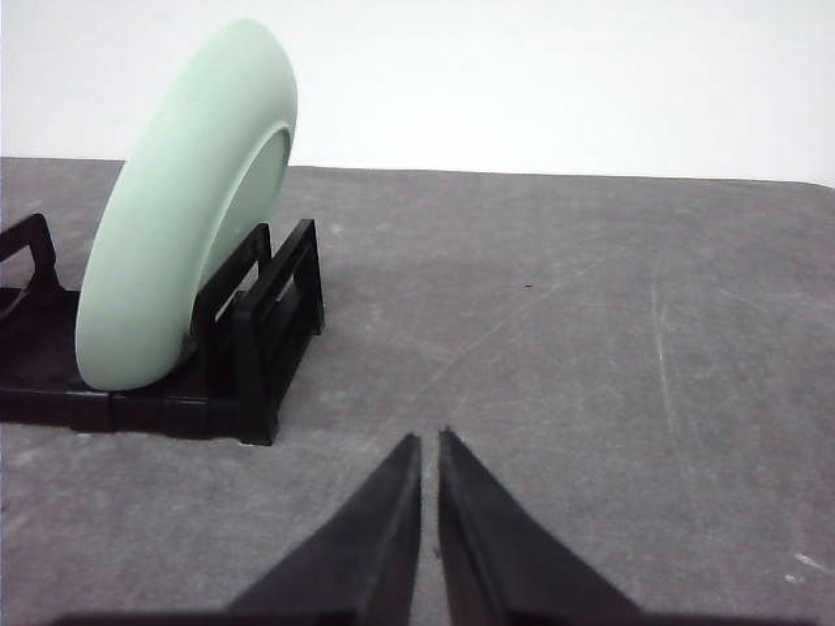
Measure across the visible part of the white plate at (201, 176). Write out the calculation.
Actual size ~ 16.7 cm
Edges: (84, 379), (281, 50)
Size in the image = sqrt((281 - 84)**2 + (379 - 50)**2) = 383 px
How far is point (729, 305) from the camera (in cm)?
42.6
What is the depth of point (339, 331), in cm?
38.9
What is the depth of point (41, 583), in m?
0.23
